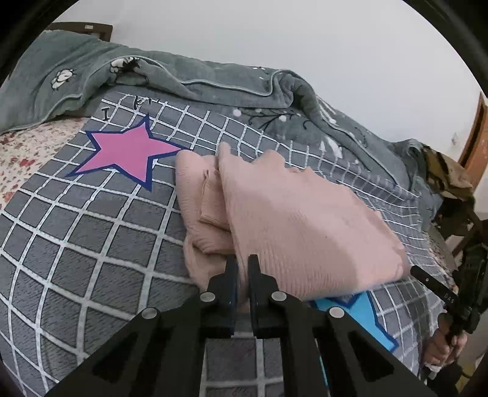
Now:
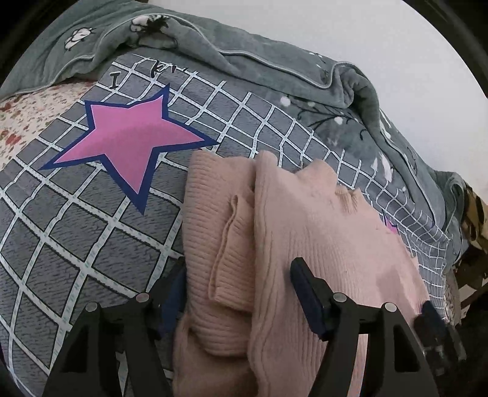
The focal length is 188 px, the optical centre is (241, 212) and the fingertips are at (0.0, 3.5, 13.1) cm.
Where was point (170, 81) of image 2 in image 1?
[149, 111]
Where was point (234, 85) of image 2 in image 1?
[196, 107]
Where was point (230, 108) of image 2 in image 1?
[196, 125]
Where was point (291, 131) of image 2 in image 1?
[244, 134]
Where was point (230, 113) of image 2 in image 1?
[196, 128]
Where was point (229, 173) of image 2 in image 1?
[201, 162]
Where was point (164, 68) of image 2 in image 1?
[142, 101]
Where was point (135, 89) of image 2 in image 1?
[123, 119]
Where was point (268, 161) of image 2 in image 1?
[225, 149]
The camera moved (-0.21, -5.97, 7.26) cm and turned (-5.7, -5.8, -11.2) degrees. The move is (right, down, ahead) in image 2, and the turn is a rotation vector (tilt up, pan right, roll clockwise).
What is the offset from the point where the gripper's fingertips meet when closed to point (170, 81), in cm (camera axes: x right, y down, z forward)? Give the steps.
In image 1: (149, 111)
Lens distortion: too large to triangulate
Estimated depth ≈ 19.7 cm
Right of the camera ≈ -9.6 cm
Down from the camera ≈ -17.8 cm
Offset = (right, down, depth) - fingertips = (-9.6, -17.8, 19.7) - (0.0, 3.5, 13.1) = (-9.6, -21.3, 6.6) cm
Is that point where the fingertips would close? no
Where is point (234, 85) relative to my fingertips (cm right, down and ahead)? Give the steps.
In image 1: (196, 107)
Lens distortion: too large to triangulate
Estimated depth ≈ 23.9 cm
Right of the camera ≈ -1.1 cm
Down from the camera ≈ -19.4 cm
Offset = (right, down, depth) - fingertips = (-1.1, -19.4, 23.9) - (0.0, 3.5, 13.1) = (-1.1, -22.9, 10.8) cm
Is that point where the fingertips would close? no
